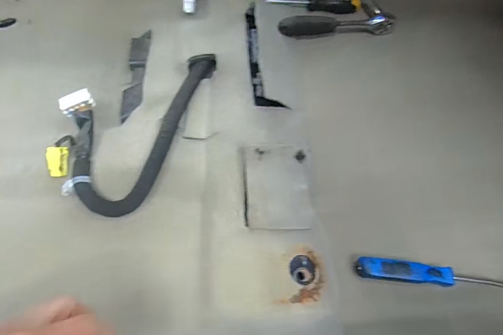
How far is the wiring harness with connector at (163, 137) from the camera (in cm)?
43.9
